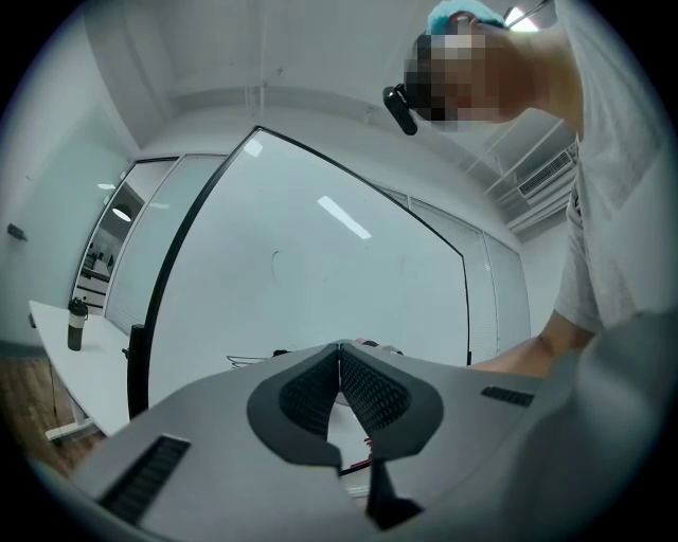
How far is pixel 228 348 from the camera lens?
0.23 metres

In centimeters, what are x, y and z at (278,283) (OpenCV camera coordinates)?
(-11.7, 2.8, 29.8)

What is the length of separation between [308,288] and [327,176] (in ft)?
1.09

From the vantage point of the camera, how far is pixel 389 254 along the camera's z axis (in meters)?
0.48

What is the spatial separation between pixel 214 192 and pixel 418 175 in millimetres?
1927

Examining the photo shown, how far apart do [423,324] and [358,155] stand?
63.61 inches

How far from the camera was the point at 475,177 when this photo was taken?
6.214ft

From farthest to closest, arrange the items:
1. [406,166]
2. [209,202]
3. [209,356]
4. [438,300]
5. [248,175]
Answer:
[406,166] > [438,300] > [248,175] > [209,202] > [209,356]

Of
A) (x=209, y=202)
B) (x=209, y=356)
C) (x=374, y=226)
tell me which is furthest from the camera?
(x=374, y=226)

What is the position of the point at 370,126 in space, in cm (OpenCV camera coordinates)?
(40.6, -182.1, 162.1)

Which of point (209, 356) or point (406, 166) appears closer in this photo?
point (209, 356)

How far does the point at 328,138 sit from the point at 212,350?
75.45 inches

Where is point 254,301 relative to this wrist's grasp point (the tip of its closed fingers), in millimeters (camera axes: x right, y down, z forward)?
(-160, 6, 159)

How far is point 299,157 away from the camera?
39.5 centimetres

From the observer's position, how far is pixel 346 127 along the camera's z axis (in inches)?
59.59

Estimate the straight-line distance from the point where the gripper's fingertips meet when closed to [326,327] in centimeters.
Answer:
23.1

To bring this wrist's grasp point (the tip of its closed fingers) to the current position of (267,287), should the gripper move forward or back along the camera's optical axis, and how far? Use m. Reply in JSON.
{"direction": "forward", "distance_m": 0.177}

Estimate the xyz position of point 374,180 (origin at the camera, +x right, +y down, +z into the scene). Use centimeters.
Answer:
(32.9, -80.9, 133.4)

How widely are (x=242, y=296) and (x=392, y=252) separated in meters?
0.43

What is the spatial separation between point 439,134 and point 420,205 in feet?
4.23

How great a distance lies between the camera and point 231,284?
25.4 centimetres

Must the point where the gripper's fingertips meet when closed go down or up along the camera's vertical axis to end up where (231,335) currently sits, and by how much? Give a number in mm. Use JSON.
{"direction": "down", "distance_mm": 61}

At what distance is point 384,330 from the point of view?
402 mm

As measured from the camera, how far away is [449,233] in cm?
138.3

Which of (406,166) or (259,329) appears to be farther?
(406,166)

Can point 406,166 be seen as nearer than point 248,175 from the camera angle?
No

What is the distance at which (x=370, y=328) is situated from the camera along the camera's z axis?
38.2cm
